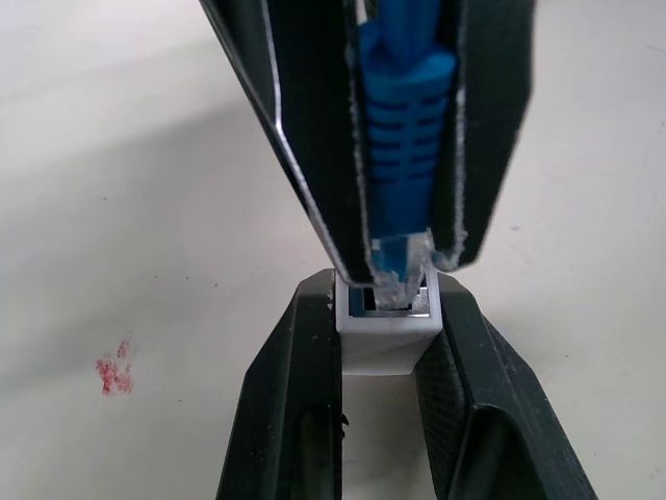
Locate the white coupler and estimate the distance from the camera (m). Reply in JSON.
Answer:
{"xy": [384, 339], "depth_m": 0.072}

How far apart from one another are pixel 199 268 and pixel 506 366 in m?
0.088

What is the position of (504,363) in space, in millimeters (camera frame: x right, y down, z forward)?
(28, 18, 66)

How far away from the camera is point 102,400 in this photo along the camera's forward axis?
107 millimetres

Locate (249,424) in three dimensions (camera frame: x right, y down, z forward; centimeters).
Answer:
(-1.2, 2.5, 6.0)

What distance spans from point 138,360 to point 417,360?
75mm

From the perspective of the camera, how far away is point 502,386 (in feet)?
0.200

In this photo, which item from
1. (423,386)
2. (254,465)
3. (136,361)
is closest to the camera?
(254,465)

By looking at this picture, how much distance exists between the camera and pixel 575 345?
99 millimetres

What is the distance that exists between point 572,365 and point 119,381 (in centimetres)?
11.5

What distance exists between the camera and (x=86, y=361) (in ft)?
0.366

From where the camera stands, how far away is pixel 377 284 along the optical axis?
6.2cm

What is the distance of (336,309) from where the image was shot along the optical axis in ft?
0.238

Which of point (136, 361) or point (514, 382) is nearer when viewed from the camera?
point (514, 382)

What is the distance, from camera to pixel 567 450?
0.056m

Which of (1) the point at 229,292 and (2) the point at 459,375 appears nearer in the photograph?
(2) the point at 459,375

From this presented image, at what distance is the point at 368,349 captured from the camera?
7.7cm
